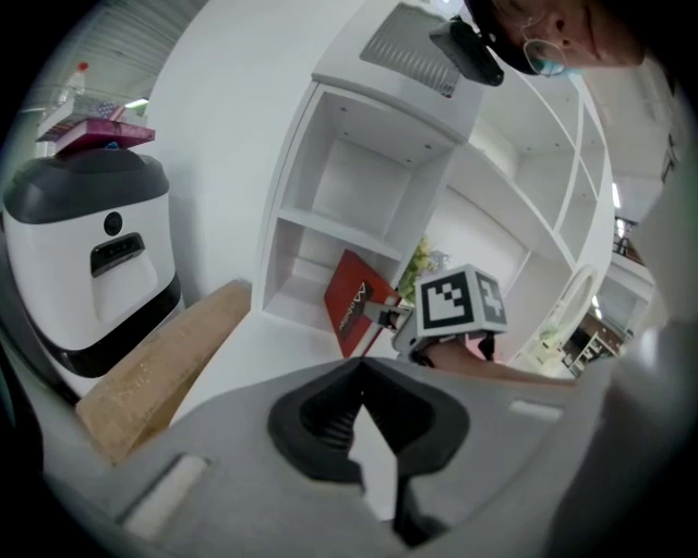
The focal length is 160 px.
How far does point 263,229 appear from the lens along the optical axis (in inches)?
11.23

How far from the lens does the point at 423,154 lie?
0.312 m

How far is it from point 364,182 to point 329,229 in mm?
275

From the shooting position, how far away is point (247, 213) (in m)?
0.488

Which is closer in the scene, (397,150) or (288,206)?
(288,206)

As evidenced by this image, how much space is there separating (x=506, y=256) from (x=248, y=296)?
3.484 feet

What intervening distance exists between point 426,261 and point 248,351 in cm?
47.5

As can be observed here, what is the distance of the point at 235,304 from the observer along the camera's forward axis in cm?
45.5

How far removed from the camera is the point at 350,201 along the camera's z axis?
0.491 metres

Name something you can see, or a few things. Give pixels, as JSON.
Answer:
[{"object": "white shelf", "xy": [326, 222]}]

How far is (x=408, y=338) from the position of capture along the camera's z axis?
0.167m

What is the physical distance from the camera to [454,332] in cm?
12.8

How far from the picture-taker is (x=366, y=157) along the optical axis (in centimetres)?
43.3

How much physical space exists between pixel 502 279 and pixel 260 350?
3.139ft

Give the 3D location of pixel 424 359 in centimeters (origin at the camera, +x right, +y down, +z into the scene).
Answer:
(7.8, 9.1, 16.3)

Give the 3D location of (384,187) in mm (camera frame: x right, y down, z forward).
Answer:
(95, -280, 474)

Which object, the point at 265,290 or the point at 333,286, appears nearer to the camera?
the point at 265,290
